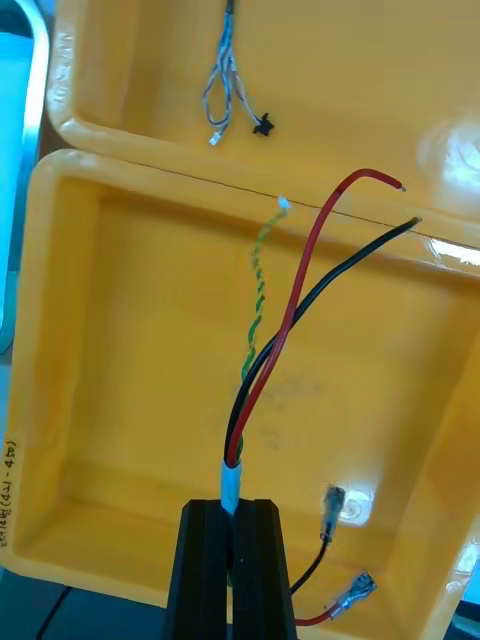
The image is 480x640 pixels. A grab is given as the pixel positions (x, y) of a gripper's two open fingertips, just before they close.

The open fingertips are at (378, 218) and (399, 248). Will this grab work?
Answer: Yes

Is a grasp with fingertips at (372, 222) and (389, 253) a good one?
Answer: Yes

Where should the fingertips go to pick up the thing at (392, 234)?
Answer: [[371, 215], [394, 257]]

